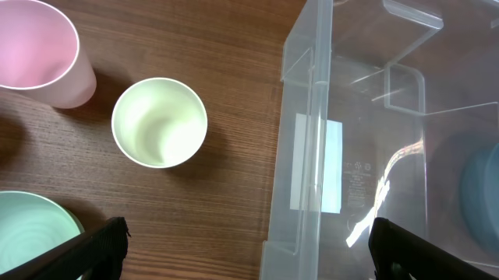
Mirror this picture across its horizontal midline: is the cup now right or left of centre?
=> left
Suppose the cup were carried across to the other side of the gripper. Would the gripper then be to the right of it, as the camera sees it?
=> no
